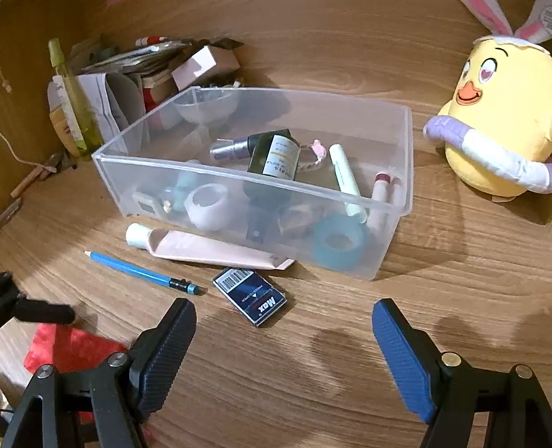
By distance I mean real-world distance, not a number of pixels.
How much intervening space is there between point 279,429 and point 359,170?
0.249 metres

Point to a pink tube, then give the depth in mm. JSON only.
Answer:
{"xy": [206, 245], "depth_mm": 212}

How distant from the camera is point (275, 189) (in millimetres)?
158

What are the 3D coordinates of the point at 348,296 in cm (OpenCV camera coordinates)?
(5.0, 5.0, 18.2)

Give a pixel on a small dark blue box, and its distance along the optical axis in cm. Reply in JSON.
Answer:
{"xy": [251, 296], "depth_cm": 18.1}

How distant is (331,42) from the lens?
12.23 inches

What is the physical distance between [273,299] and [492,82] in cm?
26.4

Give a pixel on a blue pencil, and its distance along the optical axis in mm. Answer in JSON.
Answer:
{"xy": [140, 272], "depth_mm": 204}

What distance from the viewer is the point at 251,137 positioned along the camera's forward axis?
11.20 inches

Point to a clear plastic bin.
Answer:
(400, 204)

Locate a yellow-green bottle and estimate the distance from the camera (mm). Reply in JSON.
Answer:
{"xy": [75, 109], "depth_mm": 319}

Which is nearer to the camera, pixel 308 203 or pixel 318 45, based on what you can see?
pixel 308 203

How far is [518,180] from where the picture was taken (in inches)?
6.25

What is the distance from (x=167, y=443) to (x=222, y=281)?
0.119 m

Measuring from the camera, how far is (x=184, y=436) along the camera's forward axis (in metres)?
0.120

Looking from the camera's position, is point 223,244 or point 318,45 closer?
point 223,244

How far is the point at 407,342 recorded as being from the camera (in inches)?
3.09

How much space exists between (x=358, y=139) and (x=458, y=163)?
0.357 feet

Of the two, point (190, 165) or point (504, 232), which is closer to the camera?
point (190, 165)

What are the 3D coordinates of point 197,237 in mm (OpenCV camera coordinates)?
(-63, 11, 218)

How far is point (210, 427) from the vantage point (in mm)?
125

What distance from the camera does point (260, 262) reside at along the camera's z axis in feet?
0.656
